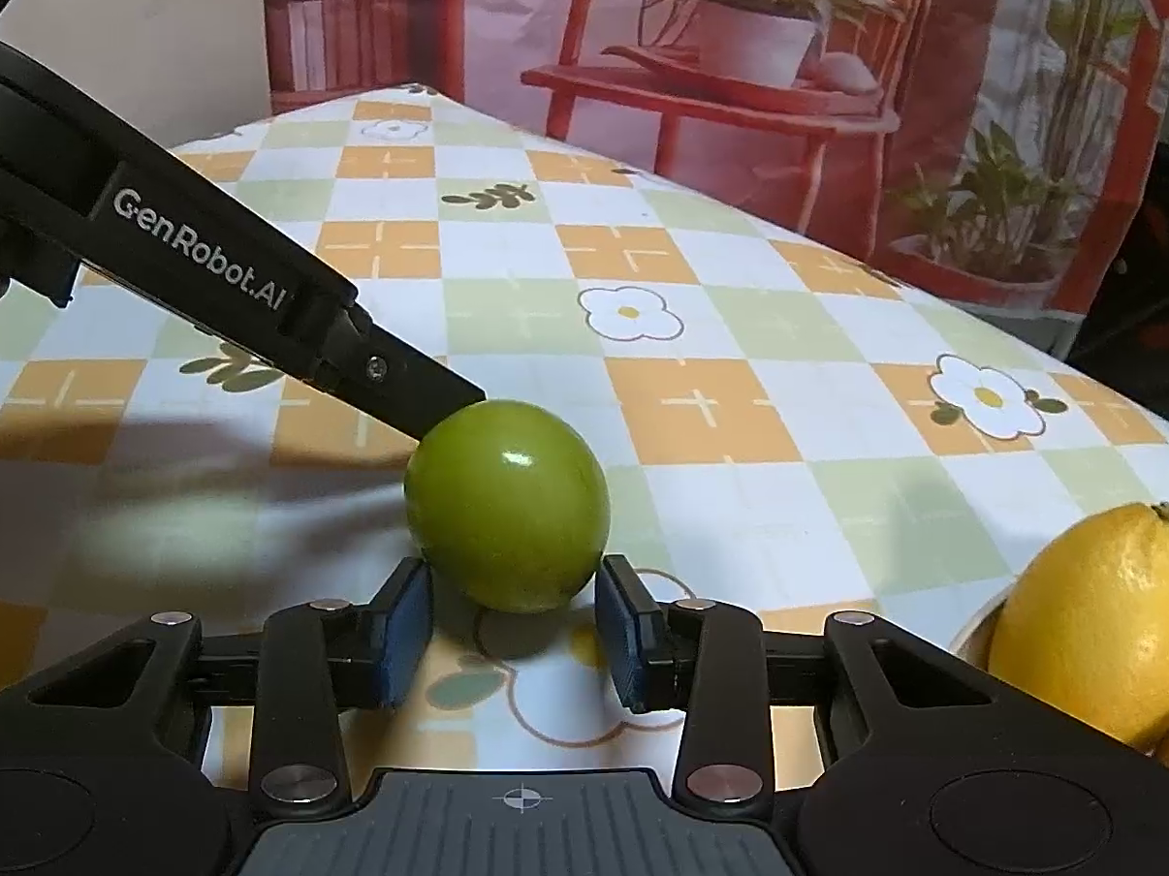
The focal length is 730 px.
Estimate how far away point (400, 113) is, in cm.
46.4
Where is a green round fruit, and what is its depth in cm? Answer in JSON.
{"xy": [506, 492], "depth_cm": 13.0}
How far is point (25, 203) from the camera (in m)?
0.07
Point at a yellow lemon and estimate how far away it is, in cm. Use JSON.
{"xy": [1104, 619], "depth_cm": 10.2}
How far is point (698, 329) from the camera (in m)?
0.27
